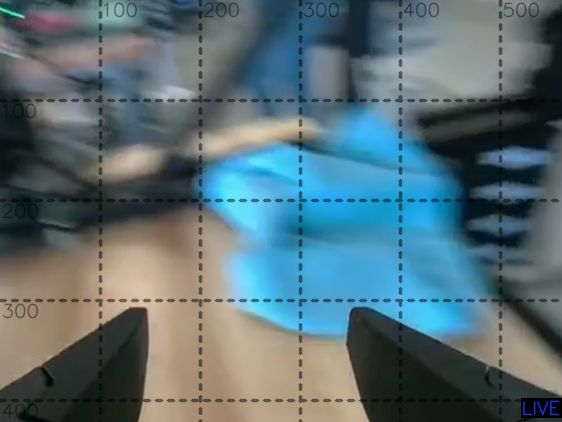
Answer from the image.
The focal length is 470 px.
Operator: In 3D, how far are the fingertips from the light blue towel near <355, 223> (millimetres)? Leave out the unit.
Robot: 290
